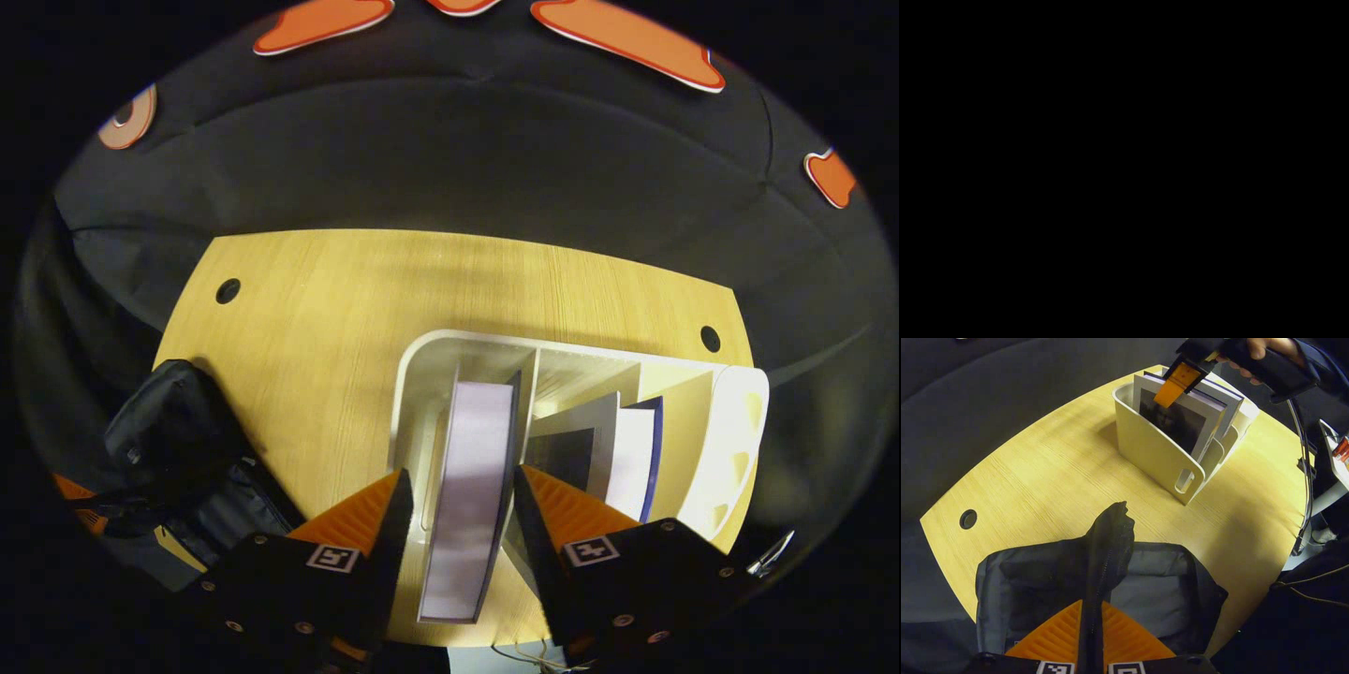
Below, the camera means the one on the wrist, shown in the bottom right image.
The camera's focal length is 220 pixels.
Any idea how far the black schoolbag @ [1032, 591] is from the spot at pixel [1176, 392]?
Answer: 43.3 cm
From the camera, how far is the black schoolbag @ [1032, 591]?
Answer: 31.6 cm
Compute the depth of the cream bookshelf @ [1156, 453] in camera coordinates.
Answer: 40.6 cm
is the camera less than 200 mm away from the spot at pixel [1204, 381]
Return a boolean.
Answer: False
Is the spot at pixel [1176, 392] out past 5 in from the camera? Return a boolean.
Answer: True
